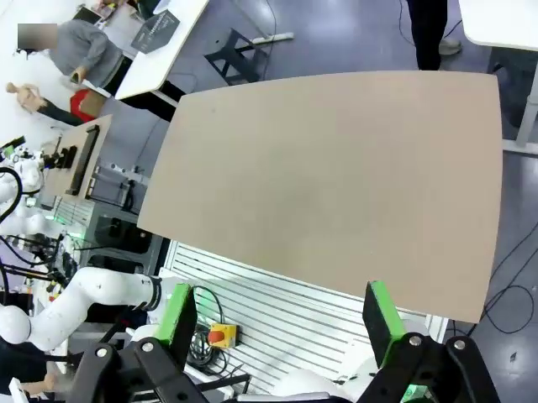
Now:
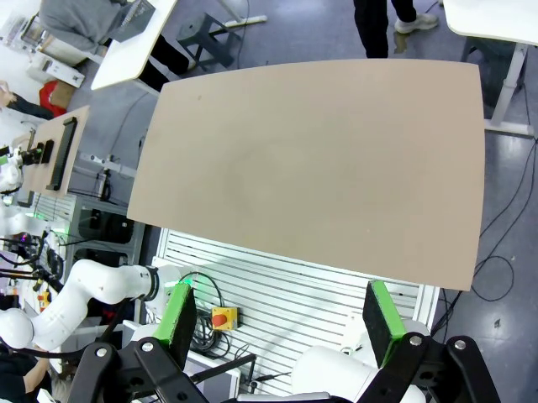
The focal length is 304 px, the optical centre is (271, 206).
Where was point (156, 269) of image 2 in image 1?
[160, 280]
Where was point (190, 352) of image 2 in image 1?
[187, 365]
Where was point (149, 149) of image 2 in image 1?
[163, 157]
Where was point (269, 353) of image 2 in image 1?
[265, 375]
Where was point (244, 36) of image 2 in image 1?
[270, 53]
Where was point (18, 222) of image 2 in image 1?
[34, 223]
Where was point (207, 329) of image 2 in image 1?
[205, 345]
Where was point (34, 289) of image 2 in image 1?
[48, 290]
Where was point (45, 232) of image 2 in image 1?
[61, 235]
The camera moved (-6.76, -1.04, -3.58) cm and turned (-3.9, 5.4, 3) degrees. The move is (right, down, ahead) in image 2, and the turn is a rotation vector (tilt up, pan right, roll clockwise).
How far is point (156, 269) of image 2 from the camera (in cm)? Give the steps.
Match in image 1: (160, 280)
Lens distortion: too large to triangulate
Depth ~ 104.6 cm
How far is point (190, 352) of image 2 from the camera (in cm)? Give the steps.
Match in image 1: (187, 365)
Lens distortion: too large to triangulate
Depth ~ 98.9 cm
